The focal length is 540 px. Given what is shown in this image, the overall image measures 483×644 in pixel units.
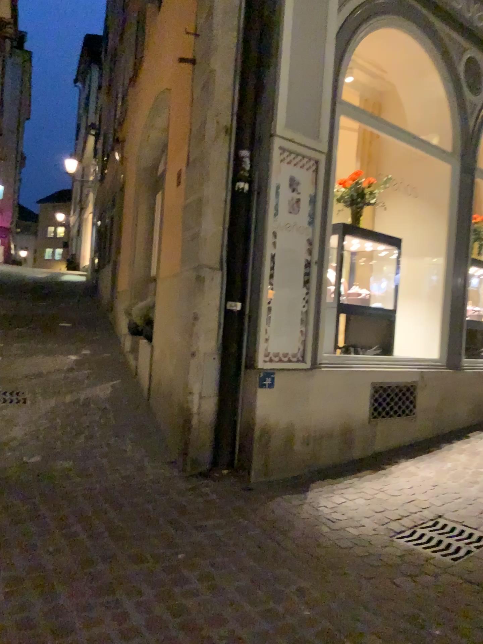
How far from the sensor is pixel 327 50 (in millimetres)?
3971

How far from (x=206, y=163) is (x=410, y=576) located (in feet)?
9.45

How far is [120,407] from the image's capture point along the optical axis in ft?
15.9

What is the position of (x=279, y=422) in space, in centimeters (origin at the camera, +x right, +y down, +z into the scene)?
(28, 77, 381)

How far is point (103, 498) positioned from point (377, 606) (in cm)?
159

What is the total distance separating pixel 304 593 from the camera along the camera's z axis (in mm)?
2223

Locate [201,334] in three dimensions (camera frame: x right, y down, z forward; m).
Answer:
(-0.27, 0.14, 3.71)

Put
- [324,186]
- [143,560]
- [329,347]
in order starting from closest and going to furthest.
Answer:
[143,560]
[324,186]
[329,347]

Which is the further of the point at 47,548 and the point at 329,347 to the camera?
the point at 329,347

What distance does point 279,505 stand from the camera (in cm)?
321

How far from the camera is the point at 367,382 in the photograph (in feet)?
14.8

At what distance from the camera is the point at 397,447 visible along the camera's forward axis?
187 inches

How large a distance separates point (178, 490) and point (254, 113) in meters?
2.61

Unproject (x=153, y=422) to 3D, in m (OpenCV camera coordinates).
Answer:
(-0.74, 0.92, 4.57)

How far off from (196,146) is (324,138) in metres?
0.96

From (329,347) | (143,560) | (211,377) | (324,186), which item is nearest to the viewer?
(143,560)

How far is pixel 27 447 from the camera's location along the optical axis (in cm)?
370

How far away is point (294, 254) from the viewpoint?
3898mm

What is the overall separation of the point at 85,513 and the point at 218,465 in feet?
3.67

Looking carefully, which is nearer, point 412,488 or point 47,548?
point 47,548

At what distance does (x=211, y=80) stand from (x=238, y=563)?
315cm

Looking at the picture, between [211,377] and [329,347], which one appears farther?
[329,347]

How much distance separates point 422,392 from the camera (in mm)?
4977
